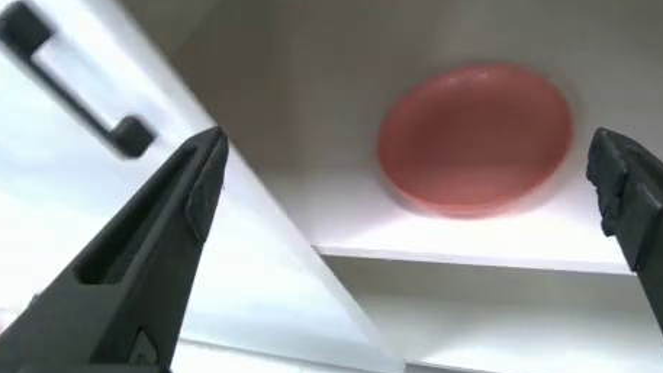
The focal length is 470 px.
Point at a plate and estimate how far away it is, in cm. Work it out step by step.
Location: (475, 135)
Edges: (377, 142), (572, 142)
Span in the image = 572 - 377 = 195 px
Actual span ≈ 16.8 cm
Distance from the camera = focal length × actual span / span in the image = 470 × 16.8 / 195 = 40.5 cm
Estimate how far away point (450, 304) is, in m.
0.622
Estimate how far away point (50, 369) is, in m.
0.061
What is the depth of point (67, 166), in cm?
35.3
